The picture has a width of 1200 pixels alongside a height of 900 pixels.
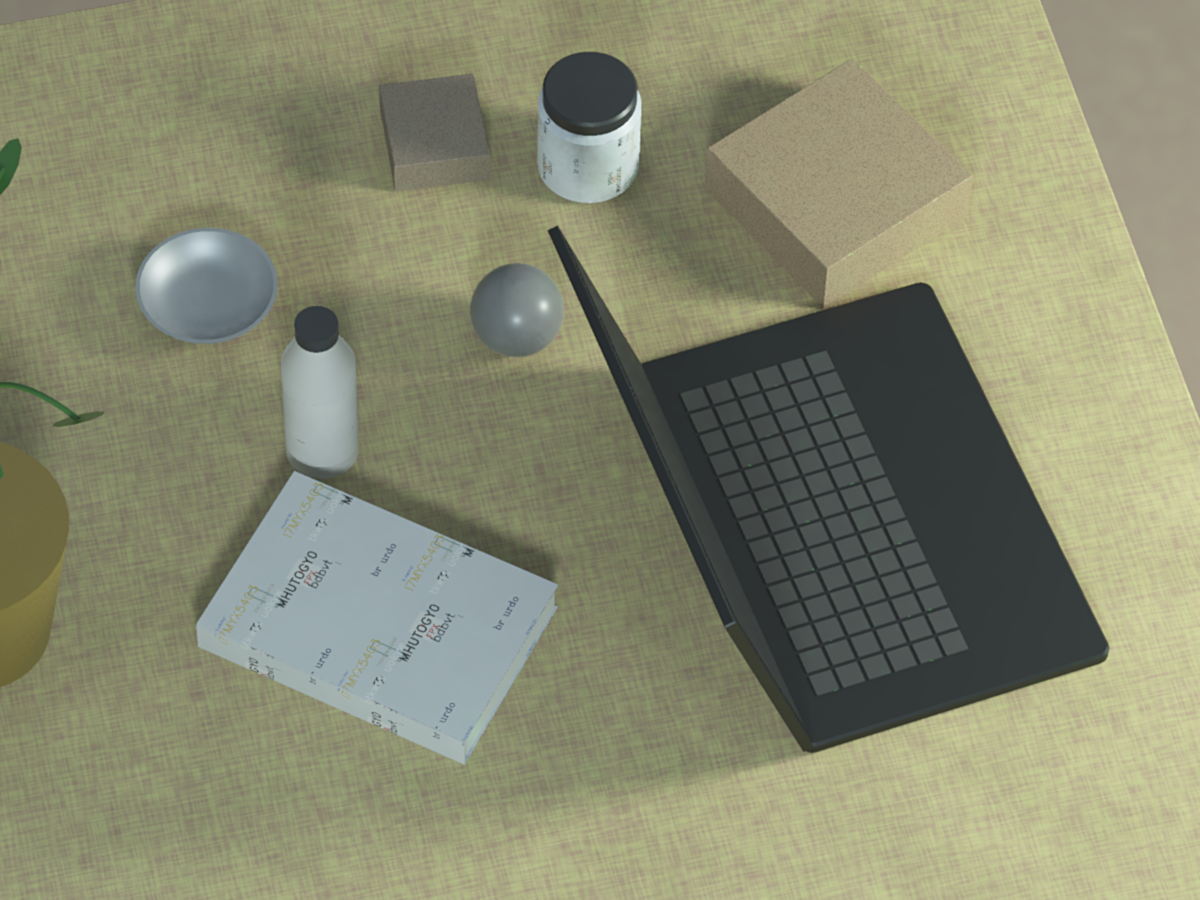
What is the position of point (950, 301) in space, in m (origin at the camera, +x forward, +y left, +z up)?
(3.576, -0.252, 0.107)

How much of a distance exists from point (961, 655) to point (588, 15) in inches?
24.35

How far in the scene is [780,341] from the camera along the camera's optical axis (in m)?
3.539

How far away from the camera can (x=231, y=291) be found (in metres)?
3.564

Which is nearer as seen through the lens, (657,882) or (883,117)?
(657,882)

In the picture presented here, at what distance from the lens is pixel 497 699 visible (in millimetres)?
3378

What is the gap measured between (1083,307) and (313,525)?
586 millimetres

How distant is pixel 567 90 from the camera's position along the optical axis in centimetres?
355.6

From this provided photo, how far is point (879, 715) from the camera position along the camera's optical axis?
11.052 feet

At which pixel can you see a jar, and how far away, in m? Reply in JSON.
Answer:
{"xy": [589, 127], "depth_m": 3.541}

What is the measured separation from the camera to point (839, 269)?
354.2cm

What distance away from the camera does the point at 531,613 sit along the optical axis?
3.388 m

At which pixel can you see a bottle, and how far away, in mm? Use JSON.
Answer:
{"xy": [319, 396], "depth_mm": 3396}

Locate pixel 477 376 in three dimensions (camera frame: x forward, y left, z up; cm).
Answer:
(353.1, 8.7, 5.2)

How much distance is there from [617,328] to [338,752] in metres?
0.355

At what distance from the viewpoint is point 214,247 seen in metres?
3.574

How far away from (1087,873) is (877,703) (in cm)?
18.5
